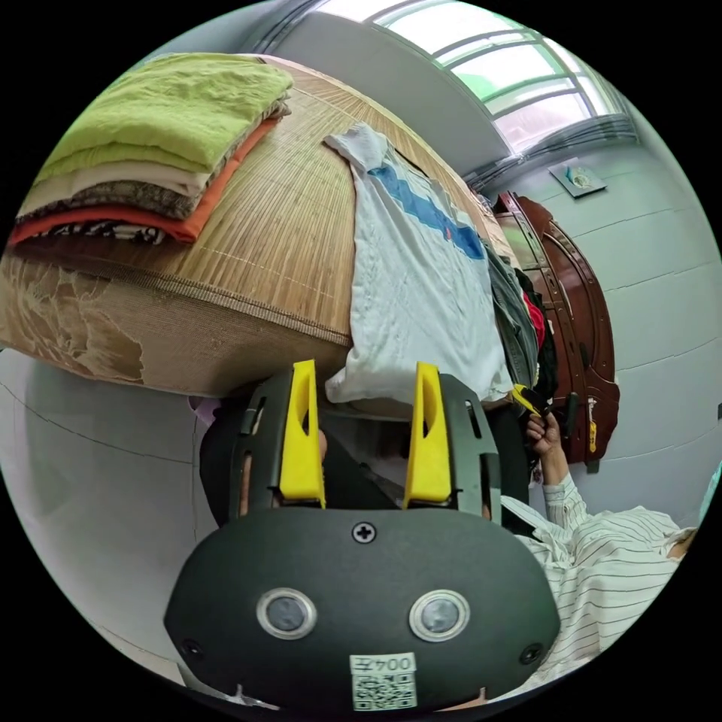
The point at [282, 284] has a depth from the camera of 246 millimetres.
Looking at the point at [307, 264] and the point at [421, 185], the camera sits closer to the point at [307, 264].
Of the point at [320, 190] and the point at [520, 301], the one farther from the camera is the point at [520, 301].
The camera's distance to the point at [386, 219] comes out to 422 millimetres.
